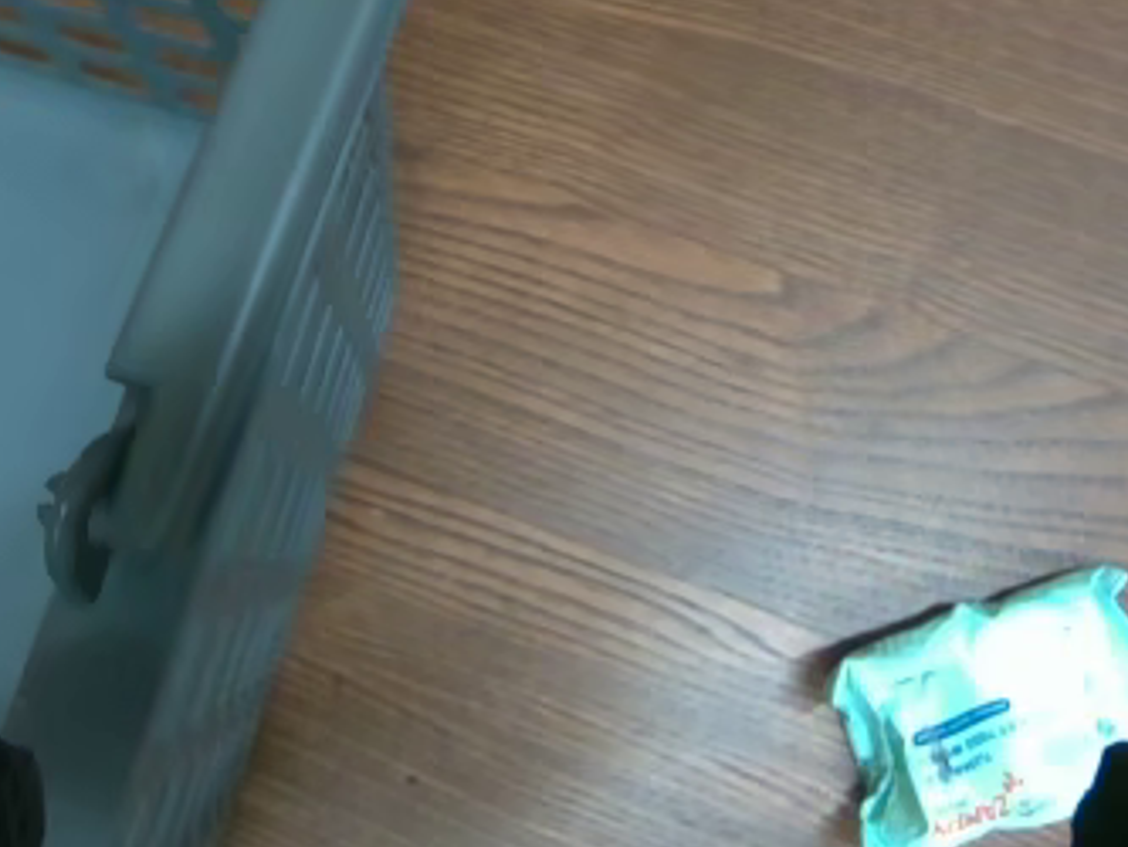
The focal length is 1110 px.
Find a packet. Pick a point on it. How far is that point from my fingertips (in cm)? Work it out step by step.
Where the fingertips would meet: at (535, 794), depth ≈ 9.5 cm
Packet: at (990, 699), depth ≈ 36.6 cm
Ahead = object depth - fingertip depth = 36.6 - 9.5 = 27.1 cm
Right of the fingertips ≈ 14.9 cm
Down from the fingertips ≈ 6.5 cm
Total distance = √(ahead² + right² + down²) = √(27.1² + 14.9² + 6.5²) = 31.6 cm
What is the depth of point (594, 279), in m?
0.416
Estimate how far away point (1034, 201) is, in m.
0.421
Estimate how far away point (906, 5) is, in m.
0.436
